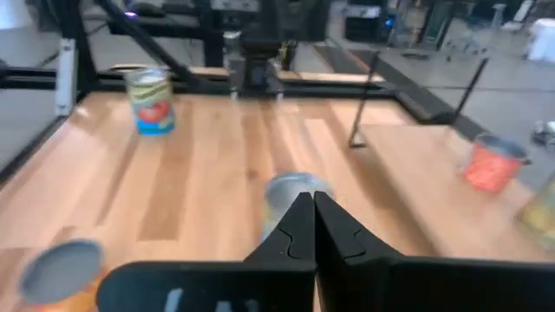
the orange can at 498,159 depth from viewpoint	370 mm
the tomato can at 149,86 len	112 mm
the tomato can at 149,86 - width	66 mm
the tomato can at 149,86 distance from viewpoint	450 mm
